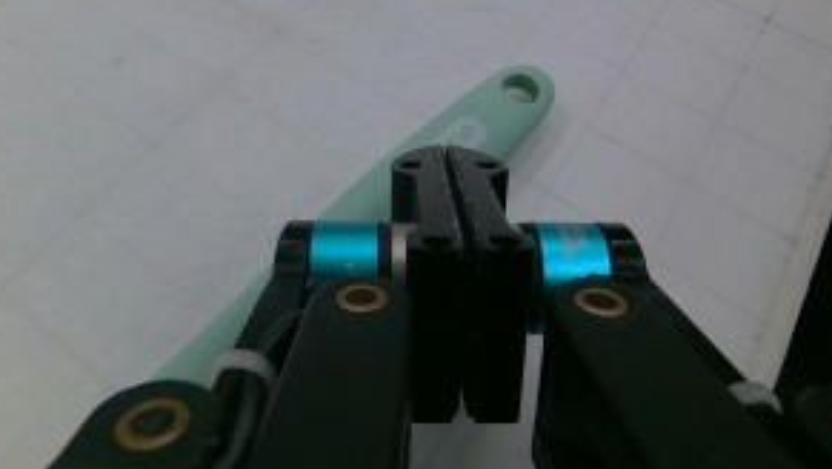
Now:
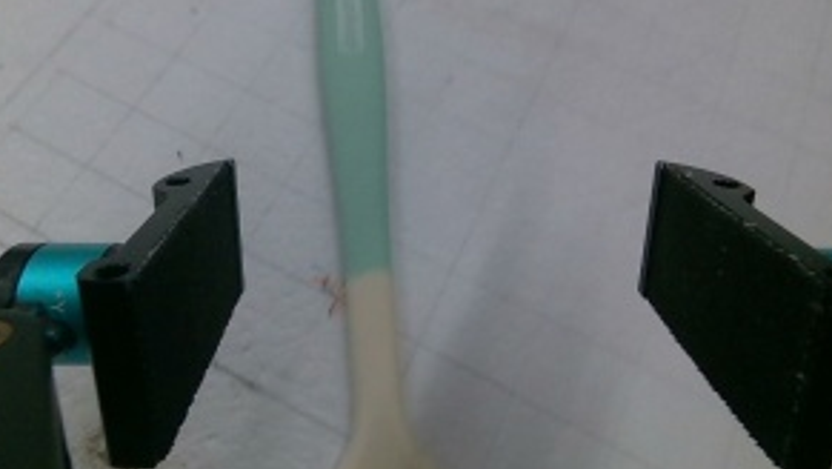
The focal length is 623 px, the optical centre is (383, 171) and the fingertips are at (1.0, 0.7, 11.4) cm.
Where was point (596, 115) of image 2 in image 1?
[282, 122]
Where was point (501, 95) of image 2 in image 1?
[173, 86]
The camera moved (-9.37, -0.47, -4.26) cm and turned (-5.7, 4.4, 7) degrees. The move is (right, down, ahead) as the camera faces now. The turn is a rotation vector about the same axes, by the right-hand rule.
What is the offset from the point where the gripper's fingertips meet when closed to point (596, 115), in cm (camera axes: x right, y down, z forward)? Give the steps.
Match in image 1: (282, 122)
Lens distortion: small
Corrected for the turn = (282, 122) rotated by (5.7, -4.4, -7) degrees = (221, 74)
Disparity in x = 221 − 596 = -375 px
Pixels from centre = 221 − 383 = -162 px
Depth = (focal length × move right − pixels from centre × move ahead) / disparity = (623 × (-9.37) − (-162) × (-4.26)) / (-375) = (-5837.51 − 690.12) / (-375) = -6527.63 / (-375) = 17.4 cm
Right of the camera = (x − centre x) × depth / focal length = (596 − 383) × 17.4 / 623 = 5.9 cm
Down from the camera = (y − centre y) × depth / focal length = (115 − 171) × 17.4 / 623 = -1.6 cm
Offset = (right, down, depth) − fingertips = (5.9, -1.6, 17.4) − (1.0, 0.7, 11.4) = (4.9, -2.3, 6.0) cm
Is that point where the fingertips would close? no
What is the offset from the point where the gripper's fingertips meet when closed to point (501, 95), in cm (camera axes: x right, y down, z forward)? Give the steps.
Match in image 1: (173, 86)
Lens distortion: small
Corrected for the turn = (173, 86) rotated by (5.7, -4.4, -7) degrees = (101, 49)
Disparity in x = 101 − 501 = -400 px
Pixels from centre = 101 − 383 = -282 px
Depth = (focal length × move right − pixels from centre × move ahead) / disparity = (623 × (-9.37) − (-282) × (-4.26)) / (-400) = (-5837.51 − 1201.32) / (-400) = -7038.83 / (-400) = 17.6 cm
Right of the camera = (x − centre x) × depth / focal length = (501 − 383) × 17.6 / 623 = 3.3 cm
Down from the camera = (y − centre y) × depth / focal length = (95 − 171) × 17.6 / 623 = -2.1 cm
Offset = (right, down, depth) − fingertips = (3.3, -2.1, 17.6) − (1.0, 0.7, 11.4) = (2.3, -2.8, 6.2) cm
Is that point where the fingertips would close? no
